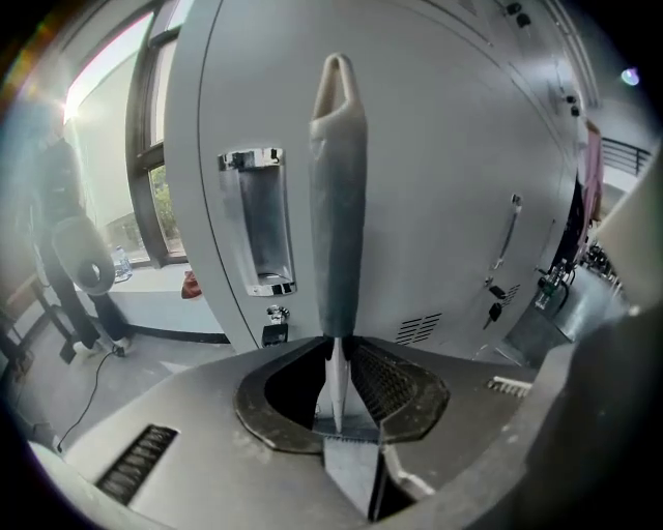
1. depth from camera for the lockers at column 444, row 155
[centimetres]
9.8 centimetres
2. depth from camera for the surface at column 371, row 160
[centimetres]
9.5 centimetres
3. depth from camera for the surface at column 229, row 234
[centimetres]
9.7 centimetres
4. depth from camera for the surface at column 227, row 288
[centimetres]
11.6 centimetres
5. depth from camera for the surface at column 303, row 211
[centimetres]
10.2 centimetres
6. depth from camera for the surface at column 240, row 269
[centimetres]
11.0 centimetres
